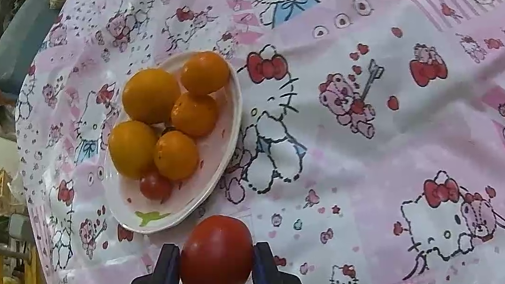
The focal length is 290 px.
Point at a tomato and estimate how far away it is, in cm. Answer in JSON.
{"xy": [155, 187], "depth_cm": 27.7}
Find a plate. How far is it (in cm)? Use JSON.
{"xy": [141, 215], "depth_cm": 28.9}
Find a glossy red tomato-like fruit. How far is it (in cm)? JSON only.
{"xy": [218, 251], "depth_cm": 11.4}
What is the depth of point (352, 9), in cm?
19.2
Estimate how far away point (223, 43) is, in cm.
28.9
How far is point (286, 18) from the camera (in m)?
0.238
